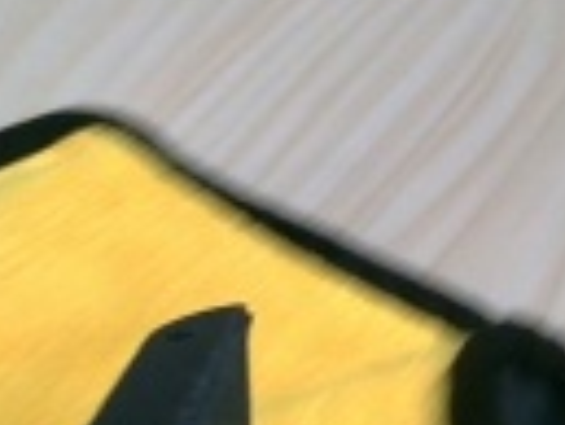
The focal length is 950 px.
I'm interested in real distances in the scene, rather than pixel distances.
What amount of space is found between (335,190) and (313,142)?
0.053 ft

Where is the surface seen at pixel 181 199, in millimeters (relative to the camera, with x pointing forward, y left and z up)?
(202, 20, 2)

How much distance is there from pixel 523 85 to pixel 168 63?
0.317 ft

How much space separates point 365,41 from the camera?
26.2 centimetres

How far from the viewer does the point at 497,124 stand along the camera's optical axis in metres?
0.248

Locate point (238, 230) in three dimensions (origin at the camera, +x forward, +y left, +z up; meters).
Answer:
(0.201, 0.008, -0.004)

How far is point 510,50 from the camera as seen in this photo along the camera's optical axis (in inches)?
10.70

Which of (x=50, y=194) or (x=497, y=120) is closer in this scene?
(x=50, y=194)

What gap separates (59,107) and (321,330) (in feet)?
0.264

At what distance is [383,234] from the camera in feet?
0.698

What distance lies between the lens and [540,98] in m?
0.259

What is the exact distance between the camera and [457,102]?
0.821 ft

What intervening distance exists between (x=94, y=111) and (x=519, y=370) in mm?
106

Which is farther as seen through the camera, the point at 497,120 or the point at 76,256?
the point at 497,120

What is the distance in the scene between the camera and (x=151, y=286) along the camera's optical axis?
0.623ft

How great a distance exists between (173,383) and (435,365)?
0.374 feet

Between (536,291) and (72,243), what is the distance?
100 millimetres

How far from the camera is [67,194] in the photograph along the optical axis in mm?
197

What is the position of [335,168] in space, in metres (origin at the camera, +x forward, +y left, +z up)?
(0.225, -0.013, 0.010)

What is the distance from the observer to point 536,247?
21.9cm
